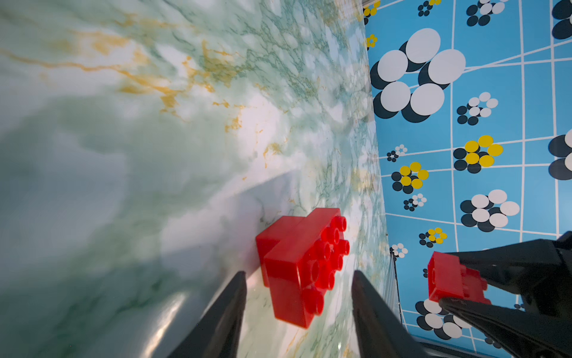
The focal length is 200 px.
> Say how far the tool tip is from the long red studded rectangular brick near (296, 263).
12 millimetres
